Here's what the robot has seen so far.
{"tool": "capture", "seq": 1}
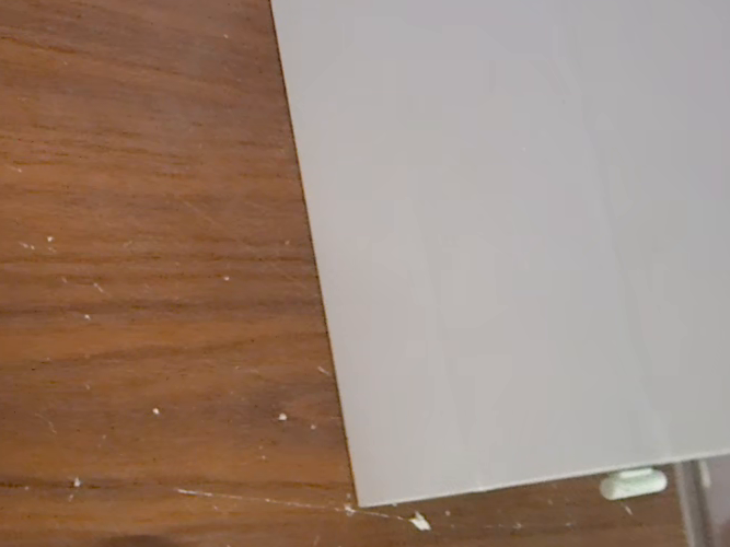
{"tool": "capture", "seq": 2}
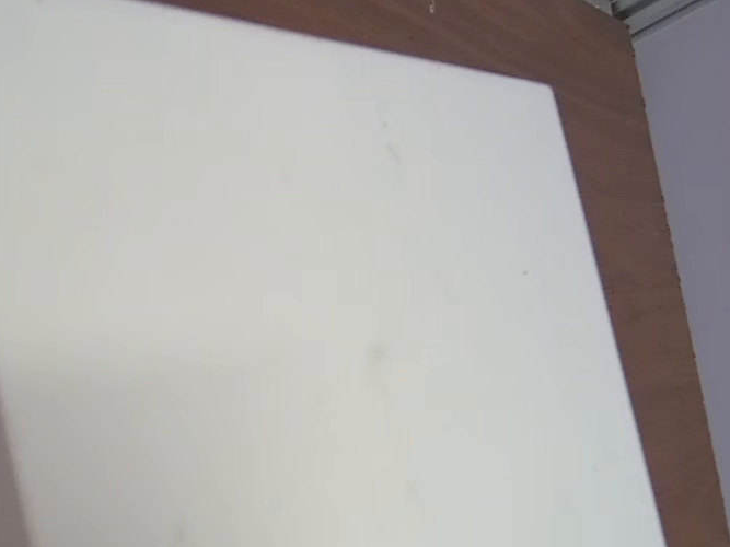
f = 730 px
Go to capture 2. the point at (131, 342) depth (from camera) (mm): 86
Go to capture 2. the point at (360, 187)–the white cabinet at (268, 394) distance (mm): 44
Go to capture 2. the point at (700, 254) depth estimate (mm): 737
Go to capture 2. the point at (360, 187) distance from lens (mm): 134
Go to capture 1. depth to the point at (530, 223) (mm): 172
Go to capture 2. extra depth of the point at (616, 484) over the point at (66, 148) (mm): 91
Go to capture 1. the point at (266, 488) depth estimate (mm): 209
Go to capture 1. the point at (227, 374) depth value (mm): 213
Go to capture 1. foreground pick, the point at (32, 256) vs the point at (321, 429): point at (32, 256)
